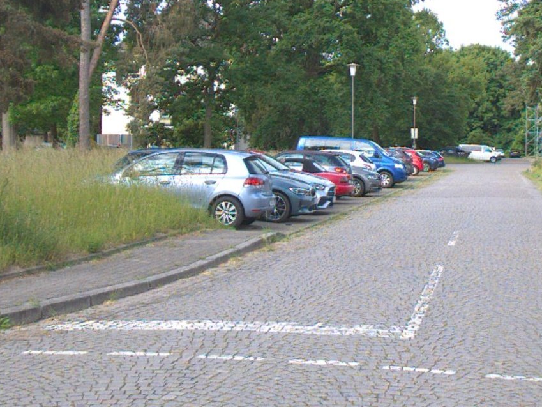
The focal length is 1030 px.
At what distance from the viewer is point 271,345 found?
819 cm

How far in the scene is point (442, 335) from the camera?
8681 millimetres

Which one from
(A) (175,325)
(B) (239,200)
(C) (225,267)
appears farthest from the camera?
(B) (239,200)

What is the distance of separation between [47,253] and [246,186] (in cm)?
748

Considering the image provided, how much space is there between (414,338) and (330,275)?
174 inches

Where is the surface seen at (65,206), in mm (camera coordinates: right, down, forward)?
(-2905, 44, 14630)

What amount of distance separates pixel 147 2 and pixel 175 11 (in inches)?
149

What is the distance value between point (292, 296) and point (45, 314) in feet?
8.54

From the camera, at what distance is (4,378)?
7176 mm

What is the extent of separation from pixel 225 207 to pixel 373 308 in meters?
9.71

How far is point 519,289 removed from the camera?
11714 mm

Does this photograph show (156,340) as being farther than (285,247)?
No

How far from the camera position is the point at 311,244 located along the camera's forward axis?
56.6 feet

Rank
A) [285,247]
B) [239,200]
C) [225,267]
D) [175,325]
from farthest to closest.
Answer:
[239,200] > [285,247] > [225,267] > [175,325]

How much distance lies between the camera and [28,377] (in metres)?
7.23

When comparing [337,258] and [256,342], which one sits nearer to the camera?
[256,342]

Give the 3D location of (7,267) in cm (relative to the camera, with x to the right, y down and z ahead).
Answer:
(-298, 68, 1171)

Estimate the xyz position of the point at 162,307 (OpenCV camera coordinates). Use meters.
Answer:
(-1.12, 1.01, 10.76)

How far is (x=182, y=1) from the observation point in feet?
224

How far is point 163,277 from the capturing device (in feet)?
40.7

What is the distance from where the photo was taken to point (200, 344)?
8.37 meters

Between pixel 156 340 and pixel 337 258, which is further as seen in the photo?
pixel 337 258

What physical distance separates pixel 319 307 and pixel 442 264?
4270 millimetres
